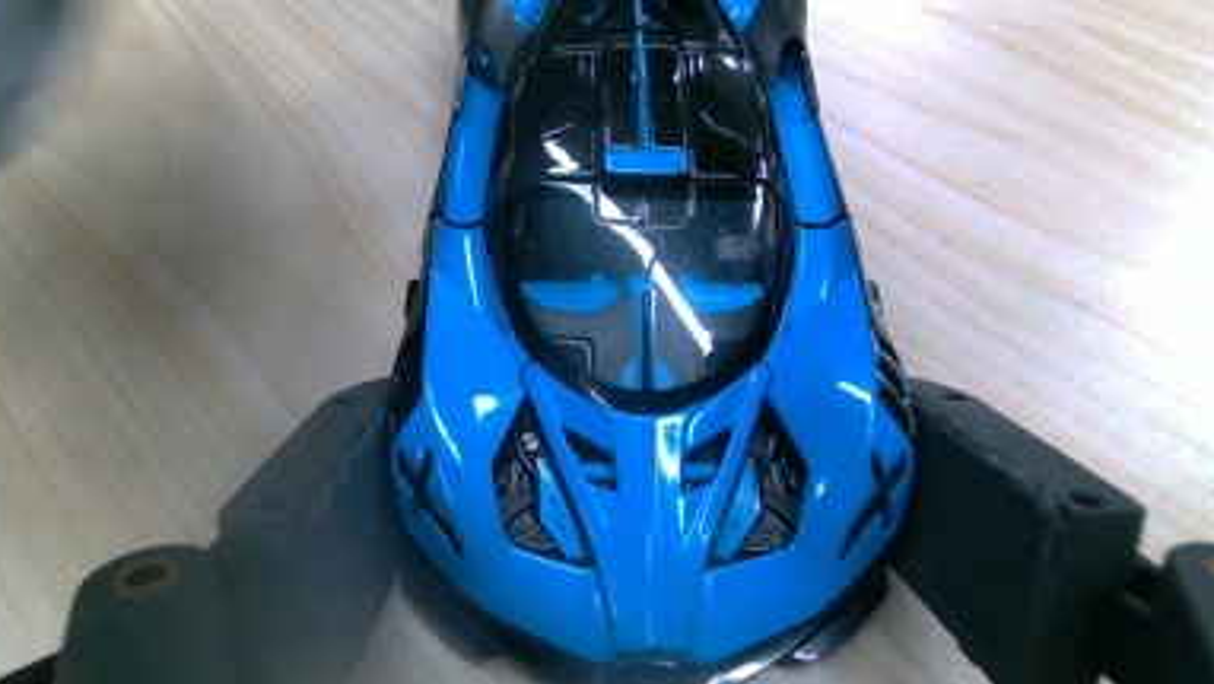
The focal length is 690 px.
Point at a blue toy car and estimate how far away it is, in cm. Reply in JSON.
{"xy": [656, 459], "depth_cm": 7.0}
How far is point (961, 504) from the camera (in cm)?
7.3
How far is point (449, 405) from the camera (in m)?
0.07
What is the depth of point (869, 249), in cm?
13.0
